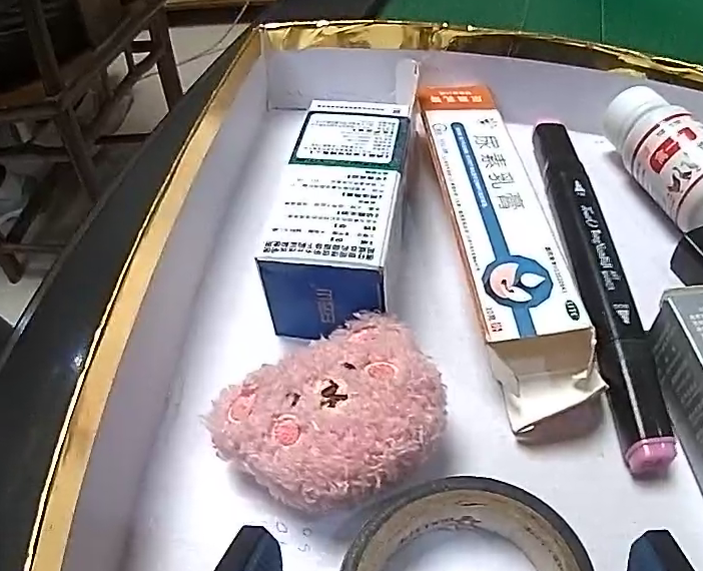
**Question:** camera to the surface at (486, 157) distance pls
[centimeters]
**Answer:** 20.2 cm, roughly.

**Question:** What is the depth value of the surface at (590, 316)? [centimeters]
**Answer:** The camera is 16.8 cm from the surface at (590, 316).

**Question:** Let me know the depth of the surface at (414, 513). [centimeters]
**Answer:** Somewhere near 13.0 cm.

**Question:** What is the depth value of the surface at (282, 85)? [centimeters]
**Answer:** Roughly 24.3 cm from the viewpoint.

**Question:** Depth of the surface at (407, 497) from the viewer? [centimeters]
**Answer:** Maybe 13.1 cm.

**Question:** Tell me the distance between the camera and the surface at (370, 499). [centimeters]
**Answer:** Approximately 14.4 cm.

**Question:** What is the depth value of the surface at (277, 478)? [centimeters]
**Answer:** Depth: 13.0 cm.

